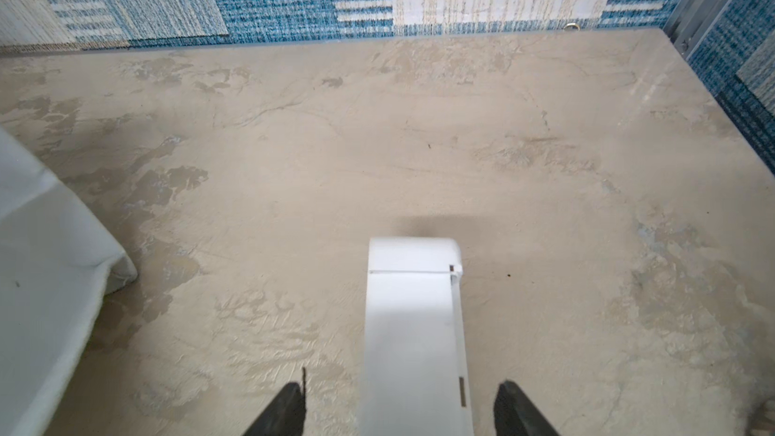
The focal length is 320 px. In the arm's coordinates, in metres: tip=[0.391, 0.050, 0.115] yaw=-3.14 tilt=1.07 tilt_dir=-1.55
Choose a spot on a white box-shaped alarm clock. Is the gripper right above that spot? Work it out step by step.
White box-shaped alarm clock: at (413, 336)
Going straight down, the gripper lands at: (405, 416)
Error right in the picture ≈ 0.003 m
Error up in the picture ≈ 0.028 m
Picture right, in the arm's axes = (cos(yaw), sin(yaw)) = (cos(-3.14), sin(-3.14)) = (-1.000, -0.002)
Picture up, in the arm's axes = (-sin(yaw), cos(yaw)) = (0.002, -1.000)
Move = error right × picture right + error up × picture up = 0.003 × (-1.000, -0.002) + 0.028 × (0.002, -1.000) = (-0.003, -0.028) m
Target = tip + move = (0.391, 0.050) + (-0.003, -0.028) = (0.388, 0.022) m
Length of the move = √((-0.003)² + (-0.028)²) = 0.028 m
Lined up (within 0.02 m)? 0.028 ≥ 0.02, so no
